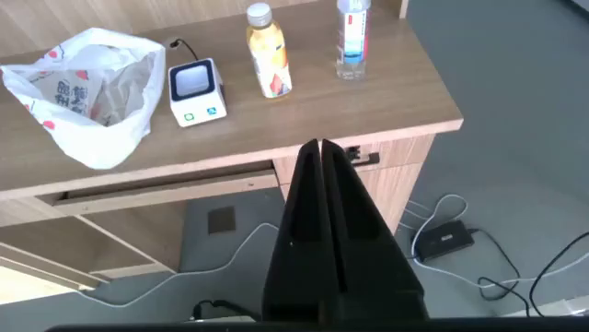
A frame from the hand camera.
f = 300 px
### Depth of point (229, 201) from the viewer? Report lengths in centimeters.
approx. 133.9 centimeters

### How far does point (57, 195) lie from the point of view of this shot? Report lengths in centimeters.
approx. 69.5 centimeters

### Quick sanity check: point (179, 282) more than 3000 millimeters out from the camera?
no

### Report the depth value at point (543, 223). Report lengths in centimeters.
approx. 114.4 centimeters

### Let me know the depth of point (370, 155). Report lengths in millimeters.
approx. 614 millimeters

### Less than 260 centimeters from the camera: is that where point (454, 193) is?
yes

